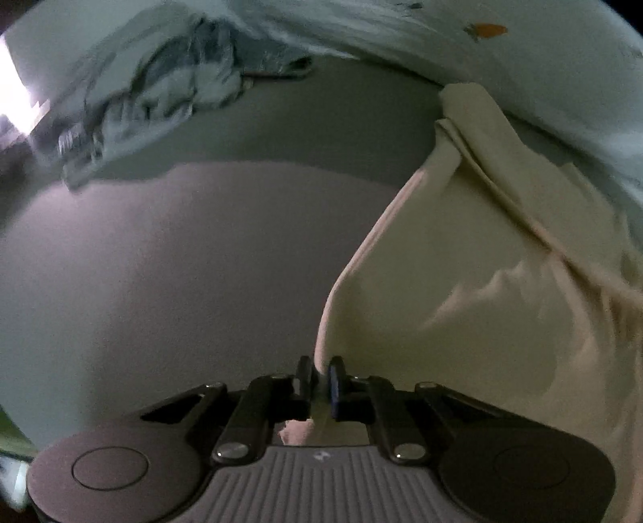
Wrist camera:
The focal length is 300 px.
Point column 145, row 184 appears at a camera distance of 10.6 inches.
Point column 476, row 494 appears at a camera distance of 1.6 inches.
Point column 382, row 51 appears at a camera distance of 16.0 inches.
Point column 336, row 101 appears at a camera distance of 14.7 inches.
